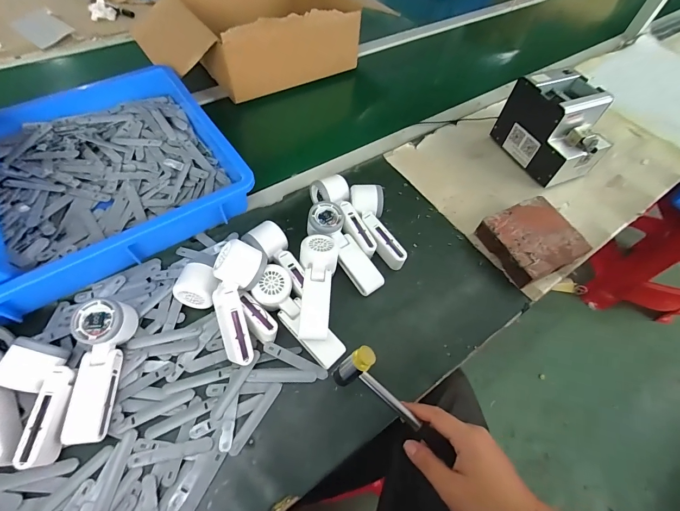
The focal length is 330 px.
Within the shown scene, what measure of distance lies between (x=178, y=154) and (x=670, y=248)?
145.5 cm

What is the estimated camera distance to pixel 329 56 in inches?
31.34

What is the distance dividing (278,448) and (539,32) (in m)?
2.012

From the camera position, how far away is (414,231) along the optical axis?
0.608 m

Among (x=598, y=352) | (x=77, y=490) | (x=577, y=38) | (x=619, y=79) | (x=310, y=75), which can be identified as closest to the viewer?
(x=77, y=490)

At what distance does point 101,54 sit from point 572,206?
1171 mm

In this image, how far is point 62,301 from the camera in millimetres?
484

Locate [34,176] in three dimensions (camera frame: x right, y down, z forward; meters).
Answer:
(-0.503, -0.130, 0.550)

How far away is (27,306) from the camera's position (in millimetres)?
445

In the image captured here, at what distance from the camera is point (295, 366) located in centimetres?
46.5

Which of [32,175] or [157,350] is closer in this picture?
[157,350]

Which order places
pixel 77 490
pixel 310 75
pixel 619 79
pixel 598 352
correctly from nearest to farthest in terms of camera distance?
pixel 77 490
pixel 310 75
pixel 619 79
pixel 598 352

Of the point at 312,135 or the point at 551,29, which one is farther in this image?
the point at 551,29

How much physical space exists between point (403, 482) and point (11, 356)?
1.710 ft

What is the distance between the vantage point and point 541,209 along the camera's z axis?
0.589 m

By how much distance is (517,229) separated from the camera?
57.1 cm

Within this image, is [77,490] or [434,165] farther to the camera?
[434,165]

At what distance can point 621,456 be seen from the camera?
3.487 ft

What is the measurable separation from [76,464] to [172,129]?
1.747ft

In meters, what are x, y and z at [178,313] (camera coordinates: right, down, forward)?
(-0.237, 0.086, 0.489)

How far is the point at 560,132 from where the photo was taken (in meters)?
0.638

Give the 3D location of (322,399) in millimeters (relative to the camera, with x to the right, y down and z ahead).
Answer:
(-23, 191, 443)

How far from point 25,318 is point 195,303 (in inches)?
8.90
